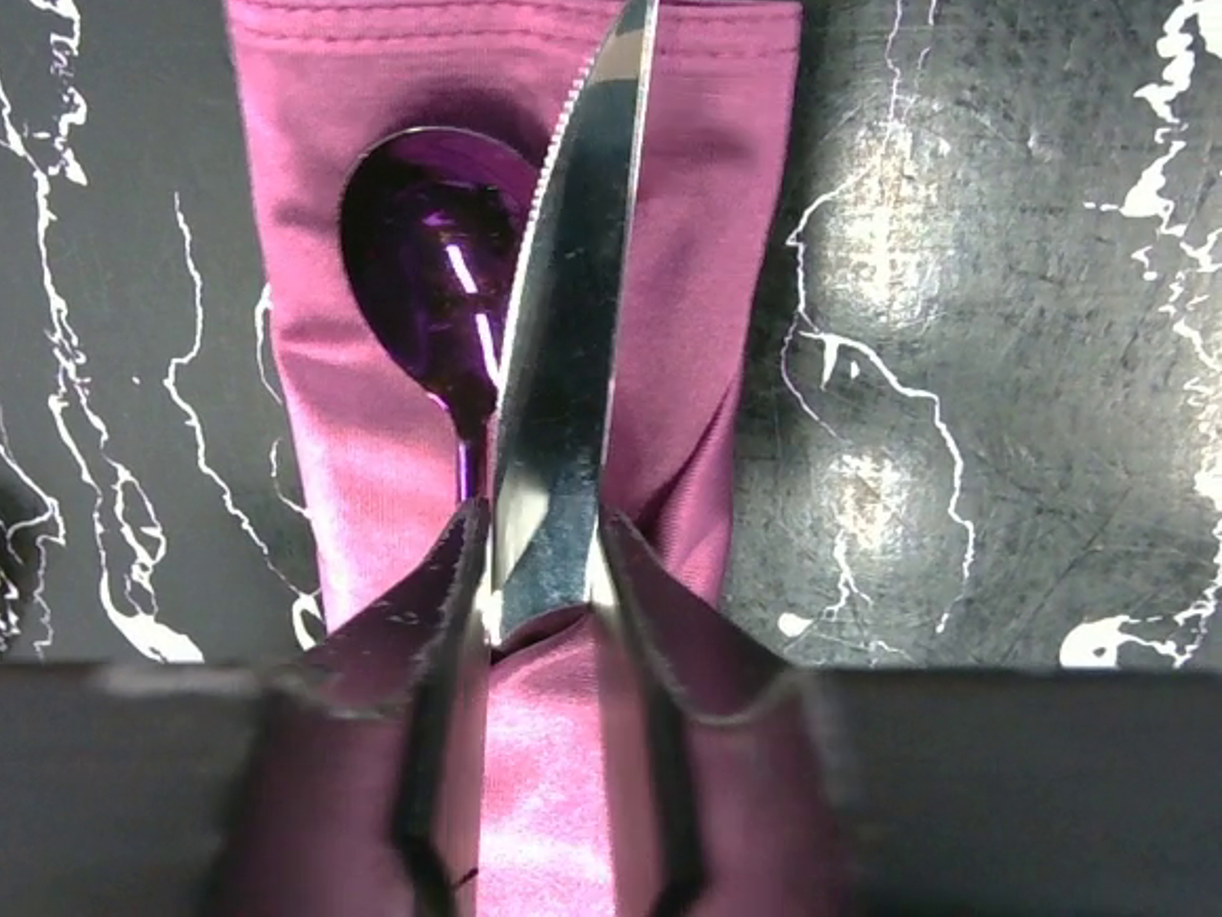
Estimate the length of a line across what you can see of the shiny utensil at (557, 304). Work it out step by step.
Physical span ≈ 1.5 cm
Endpoints: (511, 299), (618, 311)
Span in the image = sqrt((618 - 511)^2 + (311 - 299)^2) = 108 px
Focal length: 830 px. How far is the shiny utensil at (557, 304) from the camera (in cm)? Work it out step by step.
Distance = focal length * physical span / span in the image = 830 * 1.5 / 108 = 11.5 cm
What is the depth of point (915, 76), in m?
0.13
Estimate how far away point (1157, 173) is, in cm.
12.4
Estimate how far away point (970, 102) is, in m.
0.13
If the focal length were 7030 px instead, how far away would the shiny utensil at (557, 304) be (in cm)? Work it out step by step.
Distance = focal length * physical span / span in the image = 7030 * 1.5 / 108 = 97.6 cm
